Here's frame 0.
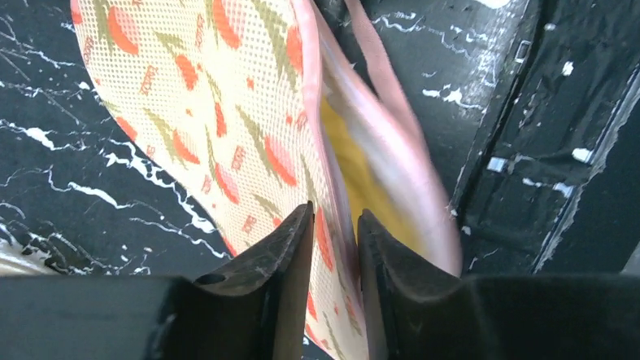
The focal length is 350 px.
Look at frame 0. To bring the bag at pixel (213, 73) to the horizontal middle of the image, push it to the right.
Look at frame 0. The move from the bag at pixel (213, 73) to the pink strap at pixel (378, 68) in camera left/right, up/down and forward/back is 9.9 centimeters to the right, 1.2 centimeters up and 3.6 centimeters forward.
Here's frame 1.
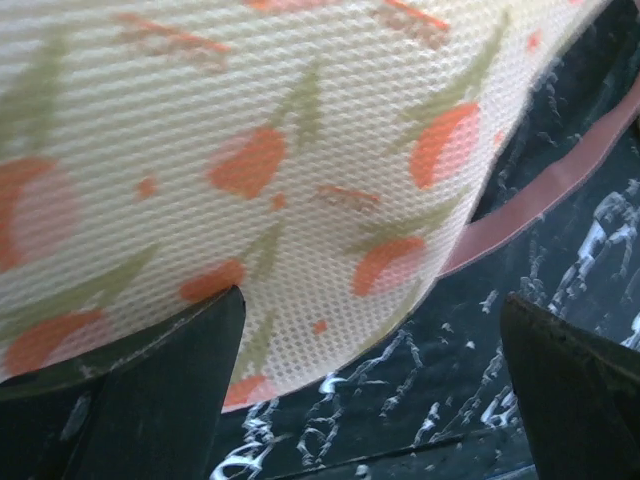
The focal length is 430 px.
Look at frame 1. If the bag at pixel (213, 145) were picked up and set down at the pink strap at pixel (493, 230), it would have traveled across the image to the right.
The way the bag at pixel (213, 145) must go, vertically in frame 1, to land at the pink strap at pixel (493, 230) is down.
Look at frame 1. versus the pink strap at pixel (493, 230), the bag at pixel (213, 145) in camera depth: closer
